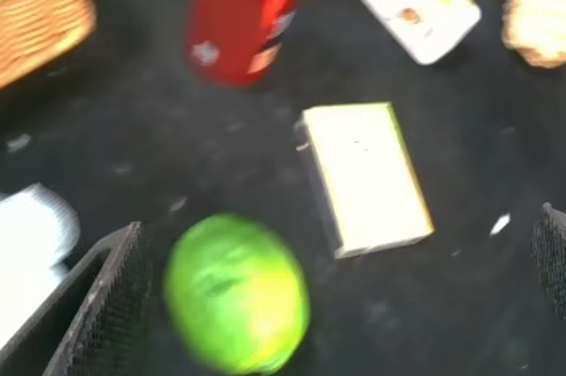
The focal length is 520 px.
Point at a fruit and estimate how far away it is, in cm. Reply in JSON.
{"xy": [235, 298], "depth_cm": 23.6}
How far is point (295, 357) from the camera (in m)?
0.30
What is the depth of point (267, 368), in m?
0.25
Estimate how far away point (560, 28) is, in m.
0.43
